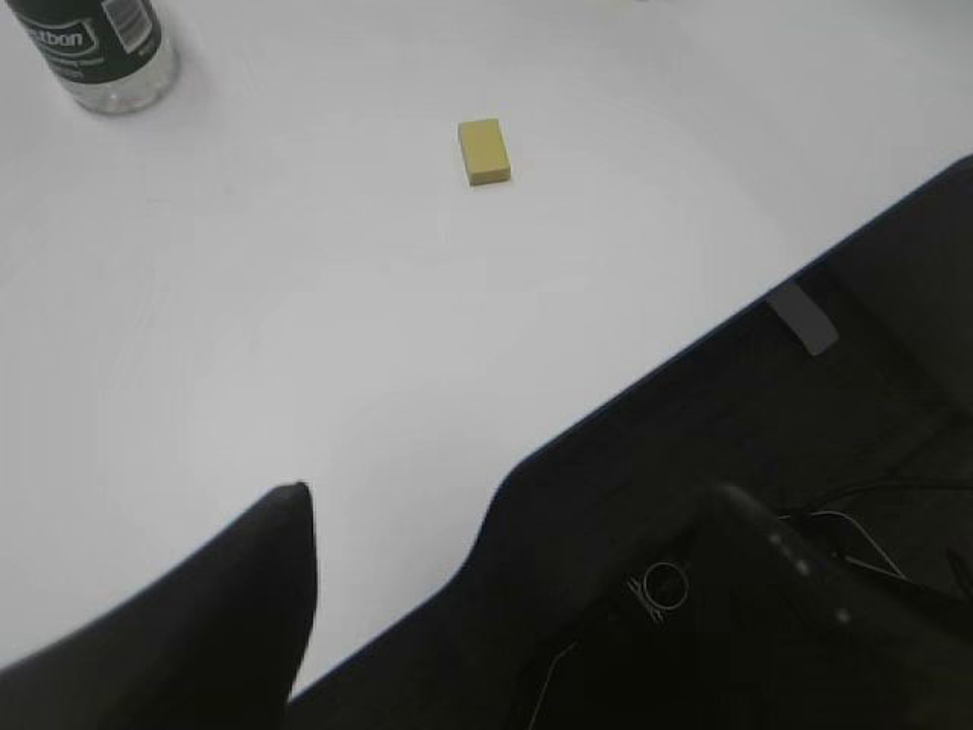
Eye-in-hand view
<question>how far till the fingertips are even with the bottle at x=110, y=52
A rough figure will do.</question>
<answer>28 centimetres.</answer>
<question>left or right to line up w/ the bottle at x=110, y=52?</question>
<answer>Left.</answer>
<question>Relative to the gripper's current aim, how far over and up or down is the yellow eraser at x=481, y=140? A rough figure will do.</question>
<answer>1 centimetre to the left / 3 centimetres up.</answer>
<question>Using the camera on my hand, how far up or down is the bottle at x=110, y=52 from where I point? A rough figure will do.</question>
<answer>7 centimetres up.</answer>
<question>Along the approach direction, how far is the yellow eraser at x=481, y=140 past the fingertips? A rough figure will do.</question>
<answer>29 centimetres.</answer>
